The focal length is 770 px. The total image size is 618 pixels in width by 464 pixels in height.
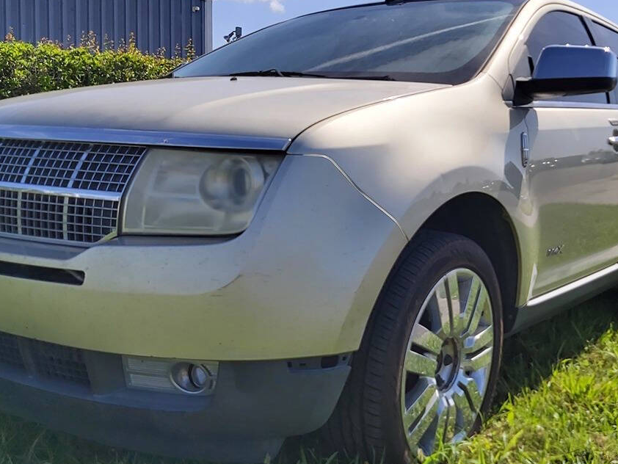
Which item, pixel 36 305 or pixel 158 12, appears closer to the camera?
pixel 36 305

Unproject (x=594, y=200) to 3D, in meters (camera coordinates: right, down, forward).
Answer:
(1.16, -0.13, 3.08)

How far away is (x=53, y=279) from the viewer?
1852 mm

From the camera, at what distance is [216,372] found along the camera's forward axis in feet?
5.91

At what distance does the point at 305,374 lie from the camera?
180cm

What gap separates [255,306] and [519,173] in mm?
1177

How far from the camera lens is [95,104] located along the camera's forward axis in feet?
7.06

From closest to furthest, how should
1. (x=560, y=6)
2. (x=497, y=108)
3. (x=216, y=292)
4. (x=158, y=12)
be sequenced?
(x=216, y=292) → (x=497, y=108) → (x=560, y=6) → (x=158, y=12)

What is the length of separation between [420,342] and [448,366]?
0.27 m

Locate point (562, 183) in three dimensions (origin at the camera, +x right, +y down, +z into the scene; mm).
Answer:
(928, -176, 2791)

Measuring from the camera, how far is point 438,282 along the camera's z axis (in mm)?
2104

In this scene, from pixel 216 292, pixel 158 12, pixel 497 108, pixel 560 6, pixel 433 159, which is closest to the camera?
pixel 216 292

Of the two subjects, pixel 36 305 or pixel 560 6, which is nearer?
pixel 36 305

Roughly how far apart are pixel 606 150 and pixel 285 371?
6.63 feet

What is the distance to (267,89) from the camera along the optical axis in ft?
7.40

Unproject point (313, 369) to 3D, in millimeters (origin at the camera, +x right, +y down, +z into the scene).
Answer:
(12, 321, 1807)

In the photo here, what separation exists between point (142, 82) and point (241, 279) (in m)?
1.39

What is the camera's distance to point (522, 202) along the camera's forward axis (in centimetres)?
250

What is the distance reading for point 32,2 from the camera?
1556 cm

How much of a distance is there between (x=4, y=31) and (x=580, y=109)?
1456 cm

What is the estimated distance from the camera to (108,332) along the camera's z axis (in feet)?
5.89

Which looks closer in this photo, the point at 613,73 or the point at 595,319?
the point at 613,73

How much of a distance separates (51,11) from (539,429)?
15.6m
